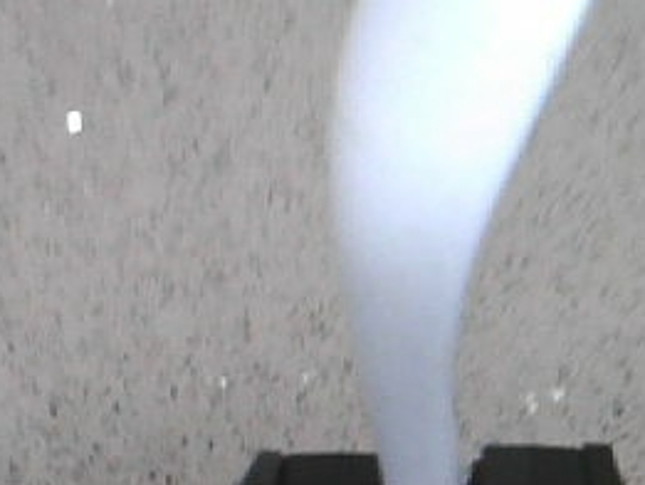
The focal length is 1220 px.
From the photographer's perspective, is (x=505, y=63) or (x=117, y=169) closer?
(x=505, y=63)

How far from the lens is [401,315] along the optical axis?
9.9cm

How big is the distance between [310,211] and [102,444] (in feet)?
0.30

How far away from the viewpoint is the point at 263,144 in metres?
0.38

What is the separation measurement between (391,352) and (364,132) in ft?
0.06

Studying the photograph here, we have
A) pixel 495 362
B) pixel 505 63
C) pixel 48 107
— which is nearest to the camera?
pixel 505 63

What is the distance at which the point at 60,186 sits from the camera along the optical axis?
37.8 cm

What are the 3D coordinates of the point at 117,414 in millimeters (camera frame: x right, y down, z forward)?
(-56, 47, 345)

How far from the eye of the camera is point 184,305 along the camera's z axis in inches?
14.15

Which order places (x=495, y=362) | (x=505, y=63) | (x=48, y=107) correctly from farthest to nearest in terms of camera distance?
(x=48, y=107) → (x=495, y=362) → (x=505, y=63)

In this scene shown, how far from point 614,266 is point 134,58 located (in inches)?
6.54

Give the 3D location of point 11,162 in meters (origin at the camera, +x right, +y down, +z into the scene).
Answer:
(-0.094, -0.024, 0.382)

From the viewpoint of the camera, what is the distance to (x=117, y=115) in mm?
389

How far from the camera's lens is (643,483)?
33.3 cm

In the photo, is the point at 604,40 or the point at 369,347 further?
the point at 604,40

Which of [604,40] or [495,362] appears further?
[604,40]

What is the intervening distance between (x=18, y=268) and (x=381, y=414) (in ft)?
0.92

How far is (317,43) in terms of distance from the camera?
15.81 inches

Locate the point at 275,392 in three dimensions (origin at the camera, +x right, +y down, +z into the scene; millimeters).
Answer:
(-13, 42, 347)

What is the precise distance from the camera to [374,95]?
98 millimetres

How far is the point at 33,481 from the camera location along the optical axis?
0.34 metres

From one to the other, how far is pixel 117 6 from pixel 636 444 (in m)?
0.22

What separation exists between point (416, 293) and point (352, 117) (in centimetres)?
1.6
